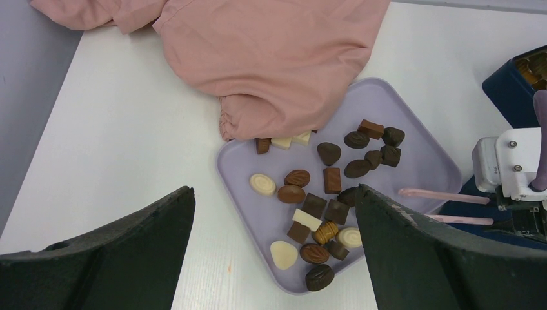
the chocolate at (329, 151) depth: 38.5 cm.
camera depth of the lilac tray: 40.7 cm.
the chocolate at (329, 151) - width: 3.0 cm.
